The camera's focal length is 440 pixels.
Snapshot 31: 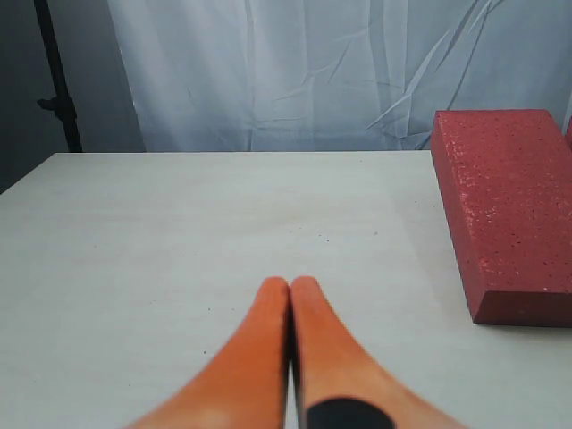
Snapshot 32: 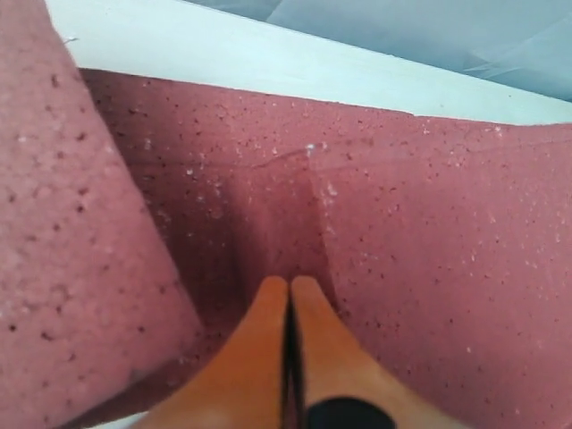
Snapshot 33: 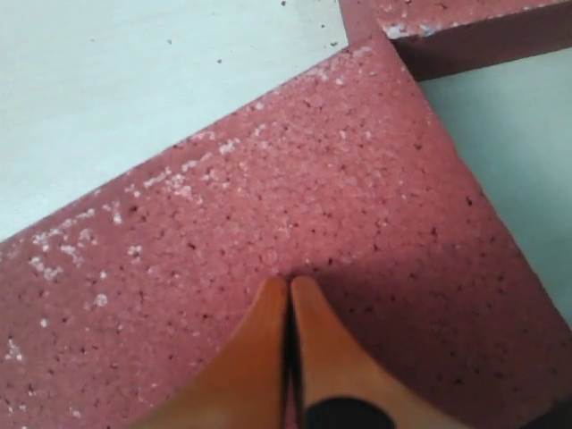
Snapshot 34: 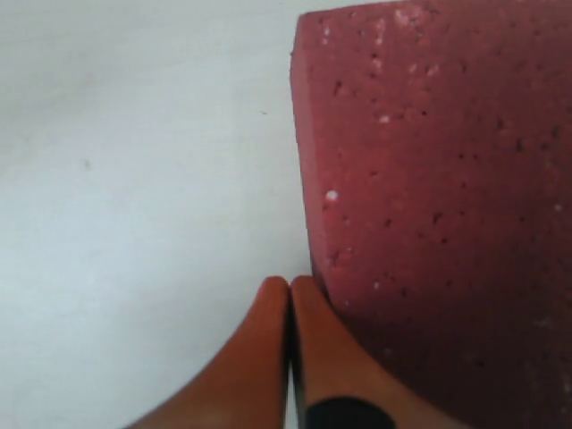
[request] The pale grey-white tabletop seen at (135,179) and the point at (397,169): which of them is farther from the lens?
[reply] The pale grey-white tabletop seen at (135,179).
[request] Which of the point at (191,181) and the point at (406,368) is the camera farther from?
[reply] The point at (191,181).
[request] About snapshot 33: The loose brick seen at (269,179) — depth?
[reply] Approx. 127 millimetres.
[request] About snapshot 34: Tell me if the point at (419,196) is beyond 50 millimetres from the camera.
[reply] Yes.
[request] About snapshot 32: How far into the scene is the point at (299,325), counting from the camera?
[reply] Approx. 90 millimetres.
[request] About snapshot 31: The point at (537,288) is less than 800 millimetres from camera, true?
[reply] Yes.
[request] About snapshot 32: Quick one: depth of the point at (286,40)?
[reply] Approx. 323 millimetres.
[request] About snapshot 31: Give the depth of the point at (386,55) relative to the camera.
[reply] Approx. 675 millimetres.
